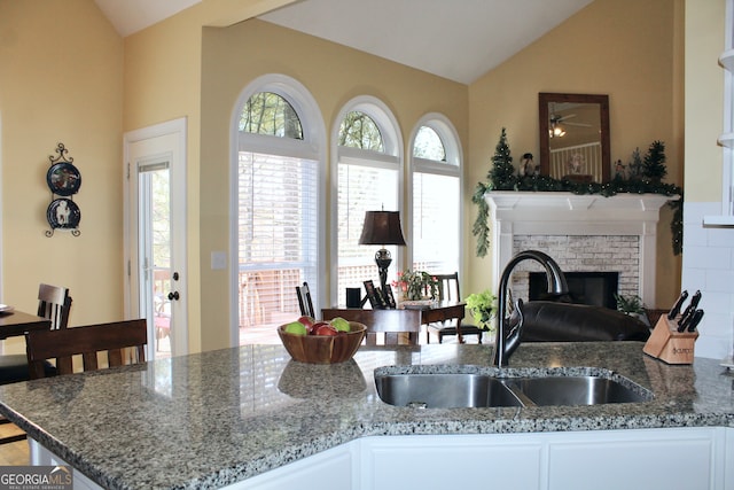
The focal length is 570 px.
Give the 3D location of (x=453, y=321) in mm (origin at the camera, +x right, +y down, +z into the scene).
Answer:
(913, 810, 6023)

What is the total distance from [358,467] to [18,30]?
4.25 m

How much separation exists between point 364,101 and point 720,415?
4218 mm

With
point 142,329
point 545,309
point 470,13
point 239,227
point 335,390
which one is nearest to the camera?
point 335,390

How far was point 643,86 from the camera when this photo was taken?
6.33m

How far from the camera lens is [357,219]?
5.25 metres

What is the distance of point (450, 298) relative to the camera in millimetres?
6199

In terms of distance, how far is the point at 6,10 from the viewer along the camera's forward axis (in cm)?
403

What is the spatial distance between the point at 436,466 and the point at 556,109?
5.73 metres

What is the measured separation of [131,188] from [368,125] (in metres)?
2.20

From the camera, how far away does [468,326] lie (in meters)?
5.54

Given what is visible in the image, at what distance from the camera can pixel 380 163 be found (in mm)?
5465

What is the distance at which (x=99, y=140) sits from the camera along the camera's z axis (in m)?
4.61

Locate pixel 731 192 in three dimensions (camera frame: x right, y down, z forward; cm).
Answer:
(128, -19, 201)

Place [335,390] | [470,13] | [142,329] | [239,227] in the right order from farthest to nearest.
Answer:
[470,13]
[239,227]
[142,329]
[335,390]

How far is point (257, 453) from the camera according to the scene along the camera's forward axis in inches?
45.8

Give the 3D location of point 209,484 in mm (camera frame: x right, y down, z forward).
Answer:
(-294, 447, 1066)

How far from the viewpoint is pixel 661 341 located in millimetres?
2020

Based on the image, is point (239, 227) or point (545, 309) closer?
point (545, 309)

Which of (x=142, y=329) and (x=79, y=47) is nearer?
(x=142, y=329)

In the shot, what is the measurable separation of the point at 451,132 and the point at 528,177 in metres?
0.97

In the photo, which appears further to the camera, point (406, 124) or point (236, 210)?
point (406, 124)

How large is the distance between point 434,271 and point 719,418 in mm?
4801
